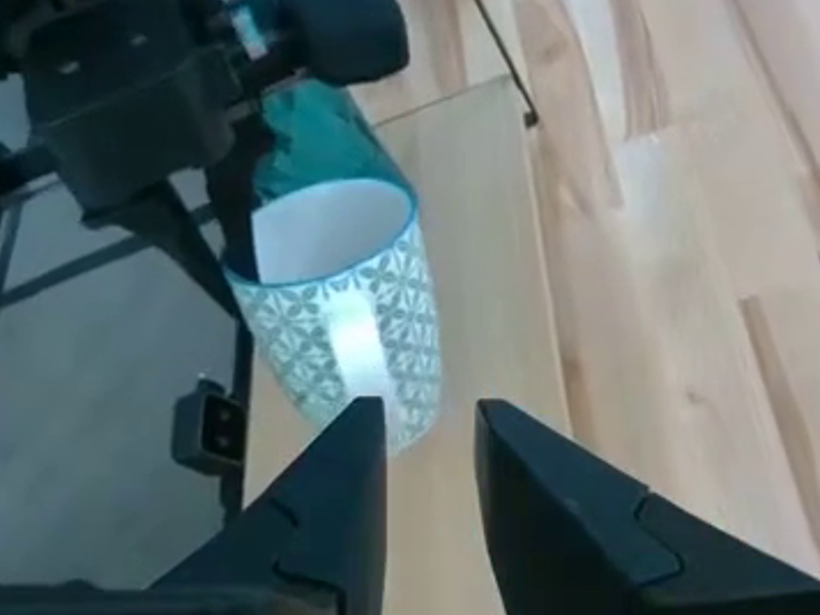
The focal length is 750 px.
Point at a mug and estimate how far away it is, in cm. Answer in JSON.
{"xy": [337, 302], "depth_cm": 28.4}
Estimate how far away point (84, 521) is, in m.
1.723
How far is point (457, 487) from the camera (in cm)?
38.5
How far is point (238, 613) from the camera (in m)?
0.035
